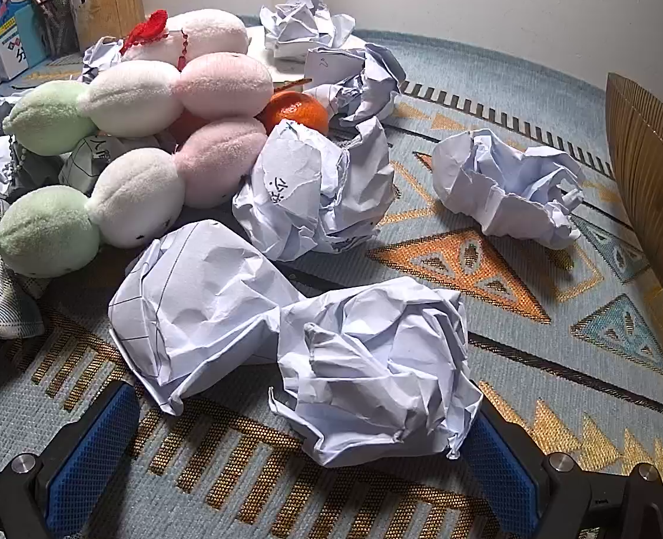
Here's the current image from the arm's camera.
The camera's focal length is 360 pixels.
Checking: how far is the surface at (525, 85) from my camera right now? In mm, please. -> 284 mm
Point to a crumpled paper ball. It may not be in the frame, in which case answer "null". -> (374, 370)
